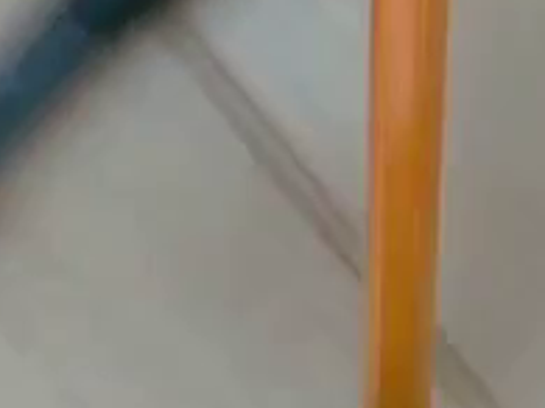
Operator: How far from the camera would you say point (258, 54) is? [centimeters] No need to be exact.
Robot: 12
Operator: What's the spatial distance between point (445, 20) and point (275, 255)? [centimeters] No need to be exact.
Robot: 4
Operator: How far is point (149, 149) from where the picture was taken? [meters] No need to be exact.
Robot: 0.13
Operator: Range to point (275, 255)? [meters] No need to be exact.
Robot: 0.13
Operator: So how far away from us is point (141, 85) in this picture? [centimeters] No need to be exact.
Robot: 13
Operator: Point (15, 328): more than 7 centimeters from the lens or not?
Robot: Yes
